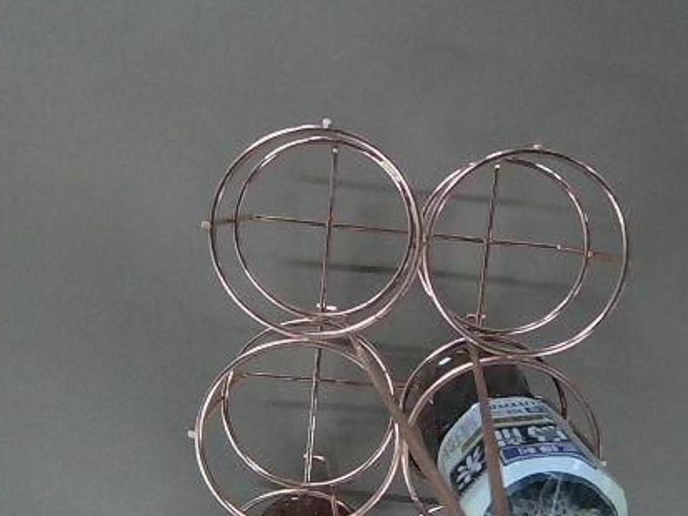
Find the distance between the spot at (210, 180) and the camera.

Estimated at 485 millimetres.

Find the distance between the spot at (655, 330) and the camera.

Estimated at 471 millimetres.

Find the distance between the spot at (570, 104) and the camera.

Estimated at 473 millimetres.

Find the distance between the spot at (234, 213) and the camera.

Estimated at 485 millimetres.

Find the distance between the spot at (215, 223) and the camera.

Estimated at 483 millimetres.

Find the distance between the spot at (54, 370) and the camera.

Estimated at 491 millimetres.

